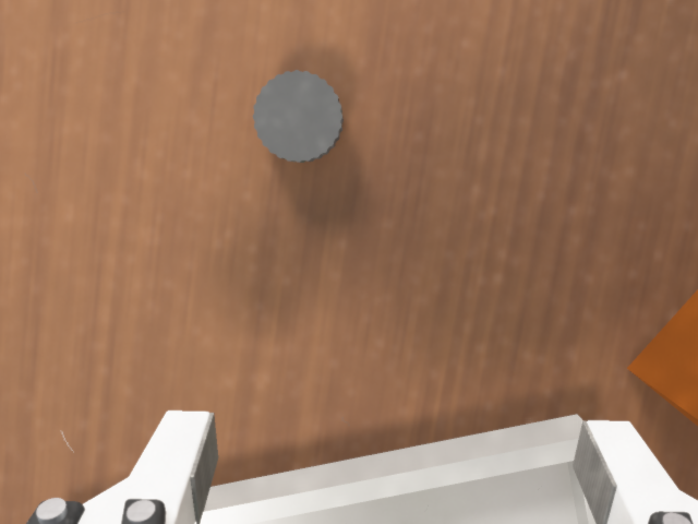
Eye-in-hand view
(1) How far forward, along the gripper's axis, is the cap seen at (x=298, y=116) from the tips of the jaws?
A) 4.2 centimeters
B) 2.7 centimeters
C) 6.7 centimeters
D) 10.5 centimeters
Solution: A) 4.2 centimeters
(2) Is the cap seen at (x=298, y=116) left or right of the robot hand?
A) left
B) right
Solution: A) left
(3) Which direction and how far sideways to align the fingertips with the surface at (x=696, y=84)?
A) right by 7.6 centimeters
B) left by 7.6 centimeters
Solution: A) right by 7.6 centimeters
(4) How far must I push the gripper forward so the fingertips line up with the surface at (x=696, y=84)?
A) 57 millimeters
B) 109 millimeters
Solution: A) 57 millimeters
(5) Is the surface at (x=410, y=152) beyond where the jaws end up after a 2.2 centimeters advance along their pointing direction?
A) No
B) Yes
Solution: B) Yes
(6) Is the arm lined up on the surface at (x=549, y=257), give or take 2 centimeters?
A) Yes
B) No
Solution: B) No
